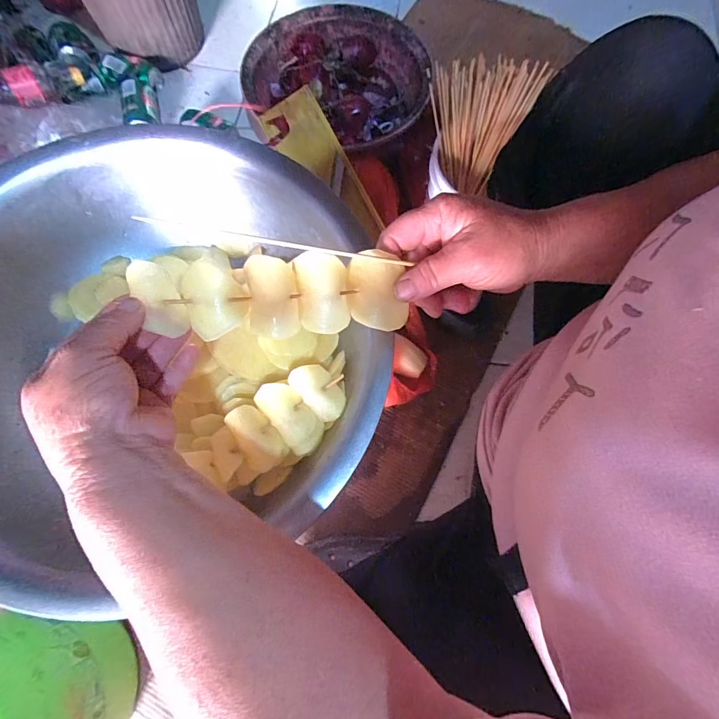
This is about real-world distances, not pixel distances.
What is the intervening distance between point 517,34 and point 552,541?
3.691 ft

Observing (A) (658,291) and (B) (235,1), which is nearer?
(A) (658,291)

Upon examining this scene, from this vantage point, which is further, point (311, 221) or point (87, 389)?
point (311, 221)

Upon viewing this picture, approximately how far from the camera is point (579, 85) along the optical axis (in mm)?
329

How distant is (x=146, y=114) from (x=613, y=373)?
897 mm

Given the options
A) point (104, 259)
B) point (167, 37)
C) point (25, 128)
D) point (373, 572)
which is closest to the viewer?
point (373, 572)

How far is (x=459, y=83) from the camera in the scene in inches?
22.28

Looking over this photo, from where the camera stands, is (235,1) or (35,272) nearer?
(35,272)

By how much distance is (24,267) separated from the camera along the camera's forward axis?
38.6cm

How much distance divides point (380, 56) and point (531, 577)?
904mm

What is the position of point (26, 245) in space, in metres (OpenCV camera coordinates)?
(-0.321, -0.110, 0.377)

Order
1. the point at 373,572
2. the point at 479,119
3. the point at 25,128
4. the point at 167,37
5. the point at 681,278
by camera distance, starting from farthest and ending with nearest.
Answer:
the point at 167,37, the point at 25,128, the point at 479,119, the point at 373,572, the point at 681,278

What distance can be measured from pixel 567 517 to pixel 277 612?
0.430 feet

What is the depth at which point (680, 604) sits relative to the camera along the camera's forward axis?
0.115 meters

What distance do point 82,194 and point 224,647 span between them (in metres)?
0.418

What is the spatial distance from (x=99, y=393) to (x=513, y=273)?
262 mm

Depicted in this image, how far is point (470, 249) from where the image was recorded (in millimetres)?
255

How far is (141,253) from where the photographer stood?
44.5cm

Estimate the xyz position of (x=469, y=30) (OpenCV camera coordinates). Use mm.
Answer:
(255, -760, 904)

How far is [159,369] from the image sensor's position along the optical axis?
287 mm

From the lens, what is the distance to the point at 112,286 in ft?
1.430

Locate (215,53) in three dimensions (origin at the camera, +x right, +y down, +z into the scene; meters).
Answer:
(-0.313, -0.665, 0.848)

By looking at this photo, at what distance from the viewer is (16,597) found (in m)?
0.263
